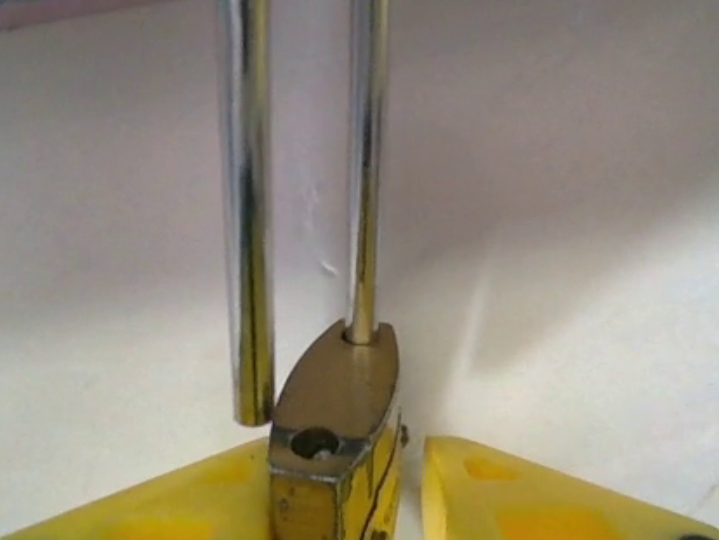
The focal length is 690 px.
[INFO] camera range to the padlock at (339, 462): 7 centimetres
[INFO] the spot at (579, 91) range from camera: 10 centimetres
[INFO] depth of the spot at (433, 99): 10 centimetres
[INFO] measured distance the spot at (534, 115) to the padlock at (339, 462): 6 centimetres
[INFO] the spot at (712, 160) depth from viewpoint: 10 centimetres
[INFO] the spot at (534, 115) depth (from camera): 10 centimetres
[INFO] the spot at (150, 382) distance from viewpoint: 10 centimetres
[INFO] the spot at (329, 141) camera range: 10 centimetres
